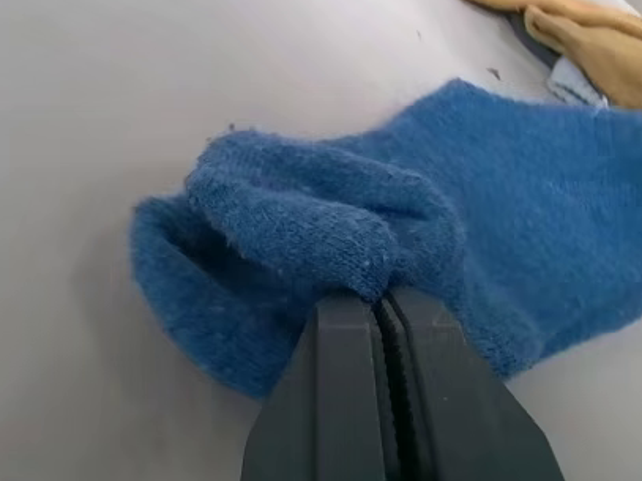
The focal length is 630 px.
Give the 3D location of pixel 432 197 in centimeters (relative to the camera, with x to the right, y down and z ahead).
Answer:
(2.0, -0.8, 11.3)

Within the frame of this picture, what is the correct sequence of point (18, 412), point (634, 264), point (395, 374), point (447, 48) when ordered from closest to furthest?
point (395, 374), point (18, 412), point (634, 264), point (447, 48)

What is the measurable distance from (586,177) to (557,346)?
0.198 feet

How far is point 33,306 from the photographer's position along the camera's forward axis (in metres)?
0.117

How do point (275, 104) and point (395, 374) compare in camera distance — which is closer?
point (395, 374)

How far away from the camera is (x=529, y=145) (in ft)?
0.659

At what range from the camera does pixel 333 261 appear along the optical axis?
93 millimetres

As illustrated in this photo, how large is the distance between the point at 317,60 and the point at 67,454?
0.162 metres

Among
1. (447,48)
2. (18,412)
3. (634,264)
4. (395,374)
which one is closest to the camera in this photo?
(395,374)

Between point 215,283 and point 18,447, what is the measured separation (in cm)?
4.3

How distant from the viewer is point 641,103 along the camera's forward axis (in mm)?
284

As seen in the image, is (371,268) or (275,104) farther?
(275,104)

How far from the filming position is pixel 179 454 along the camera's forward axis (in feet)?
0.355

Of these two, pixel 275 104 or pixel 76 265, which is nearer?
pixel 76 265

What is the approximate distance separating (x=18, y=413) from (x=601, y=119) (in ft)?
0.609

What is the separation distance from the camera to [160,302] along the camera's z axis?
112 mm

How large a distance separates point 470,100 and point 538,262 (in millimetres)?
67

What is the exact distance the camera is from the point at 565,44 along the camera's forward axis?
0.973ft

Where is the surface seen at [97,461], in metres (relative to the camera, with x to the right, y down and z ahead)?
(-0.038, 0.037, 0.103)

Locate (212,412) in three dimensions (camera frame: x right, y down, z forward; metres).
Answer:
(-0.020, 0.032, 0.115)

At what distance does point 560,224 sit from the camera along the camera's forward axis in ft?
0.593

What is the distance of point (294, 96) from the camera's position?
0.671ft

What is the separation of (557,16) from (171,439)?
29.6 cm
